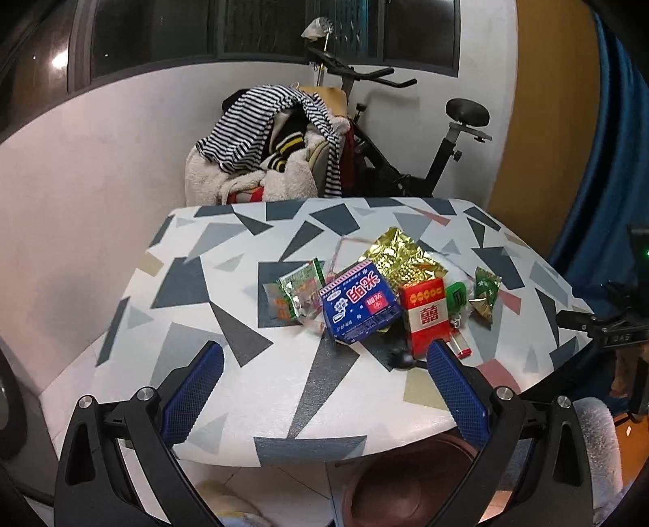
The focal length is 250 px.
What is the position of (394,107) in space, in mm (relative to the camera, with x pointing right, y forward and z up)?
(406, 1163, 926)

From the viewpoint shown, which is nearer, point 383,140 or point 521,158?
point 521,158

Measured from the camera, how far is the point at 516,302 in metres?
0.363

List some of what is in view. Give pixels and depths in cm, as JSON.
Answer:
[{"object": "table", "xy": [227, 389], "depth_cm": 25.8}]

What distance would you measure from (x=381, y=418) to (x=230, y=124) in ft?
3.307

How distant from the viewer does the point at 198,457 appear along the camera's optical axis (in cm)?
19.1

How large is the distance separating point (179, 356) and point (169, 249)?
0.273 metres

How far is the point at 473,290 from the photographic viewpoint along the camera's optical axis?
0.391 m

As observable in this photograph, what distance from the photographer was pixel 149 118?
675 millimetres

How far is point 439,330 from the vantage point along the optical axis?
0.937 feet

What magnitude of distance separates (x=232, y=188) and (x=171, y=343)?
66.9cm

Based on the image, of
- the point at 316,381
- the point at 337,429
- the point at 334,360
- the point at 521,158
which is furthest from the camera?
the point at 521,158

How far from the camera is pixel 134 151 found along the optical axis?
2.270 feet

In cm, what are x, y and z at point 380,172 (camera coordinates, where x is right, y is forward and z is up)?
(27.1, 108.8, 45.4)

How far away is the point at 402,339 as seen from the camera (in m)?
0.318

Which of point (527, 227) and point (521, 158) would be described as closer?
point (521, 158)

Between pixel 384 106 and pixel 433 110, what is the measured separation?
0.292 m

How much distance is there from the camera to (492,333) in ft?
1.036
